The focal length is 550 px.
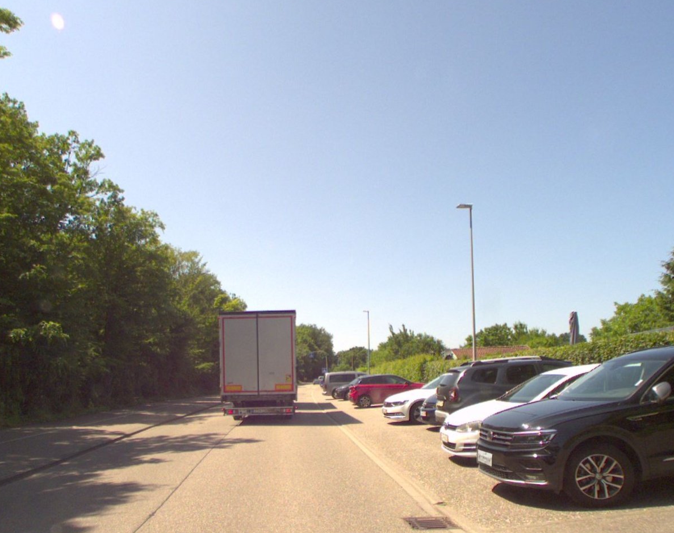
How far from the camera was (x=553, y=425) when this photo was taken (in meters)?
5.88

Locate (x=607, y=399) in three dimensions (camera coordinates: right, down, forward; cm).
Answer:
(291, 147, 627)

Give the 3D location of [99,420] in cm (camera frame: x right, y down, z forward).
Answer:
(-900, 559, 1915)

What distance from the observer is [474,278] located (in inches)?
966

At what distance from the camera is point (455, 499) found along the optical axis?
652 cm

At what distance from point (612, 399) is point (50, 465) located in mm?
9677

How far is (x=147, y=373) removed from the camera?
39514 mm

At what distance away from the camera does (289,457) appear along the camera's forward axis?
975cm

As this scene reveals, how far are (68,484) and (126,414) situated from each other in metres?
16.2

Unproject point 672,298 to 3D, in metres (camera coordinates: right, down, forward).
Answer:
(22.09, 2.45, 40.35)

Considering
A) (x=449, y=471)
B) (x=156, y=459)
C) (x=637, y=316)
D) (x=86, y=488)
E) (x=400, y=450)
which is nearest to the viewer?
(x=86, y=488)

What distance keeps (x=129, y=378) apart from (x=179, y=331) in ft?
19.5

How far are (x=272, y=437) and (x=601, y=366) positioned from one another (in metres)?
7.93

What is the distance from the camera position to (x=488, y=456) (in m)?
6.71

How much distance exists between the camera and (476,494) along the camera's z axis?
664cm

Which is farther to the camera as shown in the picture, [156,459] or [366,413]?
[366,413]

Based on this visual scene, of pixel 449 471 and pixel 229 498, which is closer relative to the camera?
pixel 229 498

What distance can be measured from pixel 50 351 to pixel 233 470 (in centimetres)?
1441

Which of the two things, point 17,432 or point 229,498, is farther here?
point 17,432

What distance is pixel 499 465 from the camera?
6.43 metres

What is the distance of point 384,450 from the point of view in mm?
10628

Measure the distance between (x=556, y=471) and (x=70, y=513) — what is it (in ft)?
18.1

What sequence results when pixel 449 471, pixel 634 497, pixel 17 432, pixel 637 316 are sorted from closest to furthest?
pixel 634 497
pixel 449 471
pixel 17 432
pixel 637 316
